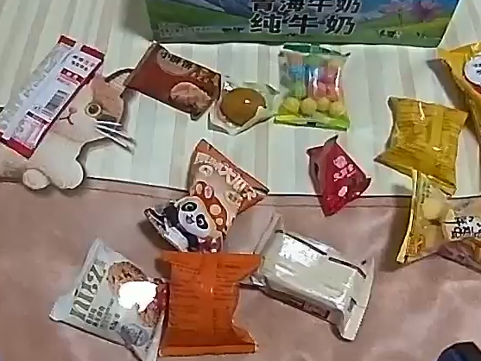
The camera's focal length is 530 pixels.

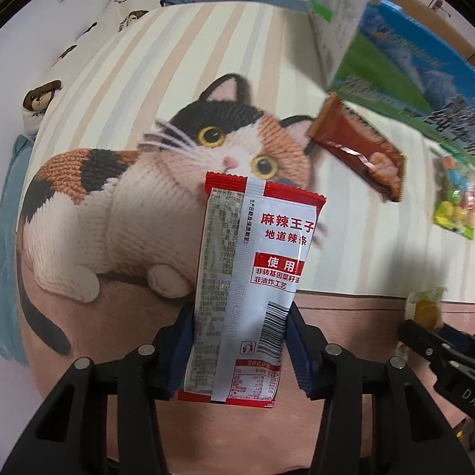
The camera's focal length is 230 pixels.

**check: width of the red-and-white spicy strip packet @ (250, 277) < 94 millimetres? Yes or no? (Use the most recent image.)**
Yes

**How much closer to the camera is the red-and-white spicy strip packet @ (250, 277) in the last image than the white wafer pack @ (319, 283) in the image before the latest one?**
354 millimetres

